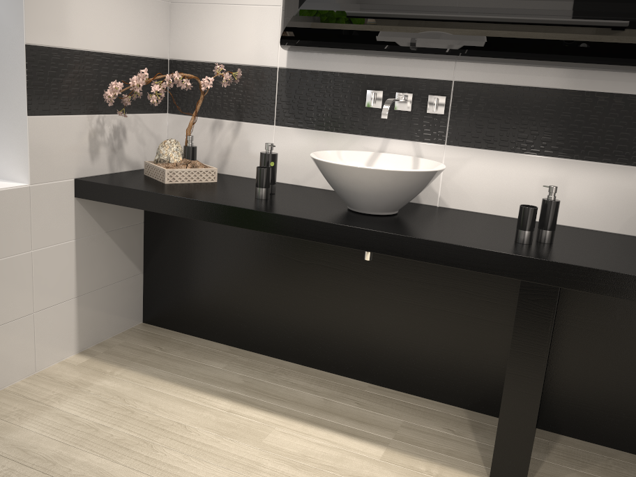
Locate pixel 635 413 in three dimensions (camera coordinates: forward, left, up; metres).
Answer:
(2.44, -1.26, -0.70)

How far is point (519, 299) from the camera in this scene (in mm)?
2073

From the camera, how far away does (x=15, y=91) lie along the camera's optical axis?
8.18 ft

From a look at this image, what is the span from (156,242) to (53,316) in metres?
0.66

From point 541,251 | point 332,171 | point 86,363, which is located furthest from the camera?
point 86,363

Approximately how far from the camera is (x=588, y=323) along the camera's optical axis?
245 cm

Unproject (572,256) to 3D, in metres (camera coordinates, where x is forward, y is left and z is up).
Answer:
(2.08, -0.86, -0.06)

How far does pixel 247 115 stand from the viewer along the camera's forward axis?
3.10 metres

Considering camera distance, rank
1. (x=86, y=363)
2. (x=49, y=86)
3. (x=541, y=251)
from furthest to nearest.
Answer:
(x=86, y=363) → (x=49, y=86) → (x=541, y=251)

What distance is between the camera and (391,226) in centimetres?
232

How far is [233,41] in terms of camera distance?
120 inches

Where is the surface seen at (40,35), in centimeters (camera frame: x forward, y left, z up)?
(248, 111, 81)

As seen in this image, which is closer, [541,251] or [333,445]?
[541,251]

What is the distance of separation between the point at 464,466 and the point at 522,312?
2.18ft

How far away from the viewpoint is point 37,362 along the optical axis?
9.07 feet

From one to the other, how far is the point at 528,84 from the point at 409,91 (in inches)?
20.1

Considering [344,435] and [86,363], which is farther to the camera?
[86,363]

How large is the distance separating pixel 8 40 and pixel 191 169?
893 mm

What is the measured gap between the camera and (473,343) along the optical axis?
266cm

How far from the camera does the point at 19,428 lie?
2.36 meters

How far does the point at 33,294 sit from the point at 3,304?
0.15 m

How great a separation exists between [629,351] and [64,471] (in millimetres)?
2128
